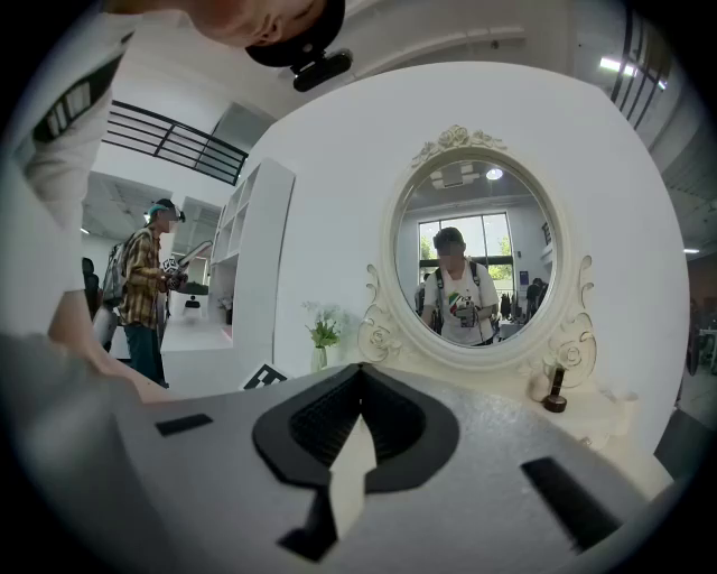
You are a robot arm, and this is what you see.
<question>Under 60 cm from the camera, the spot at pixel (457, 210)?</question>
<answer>Yep</answer>
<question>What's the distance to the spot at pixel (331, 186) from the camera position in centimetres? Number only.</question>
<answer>76.1</answer>
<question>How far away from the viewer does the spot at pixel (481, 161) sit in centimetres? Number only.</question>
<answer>39.4</answer>
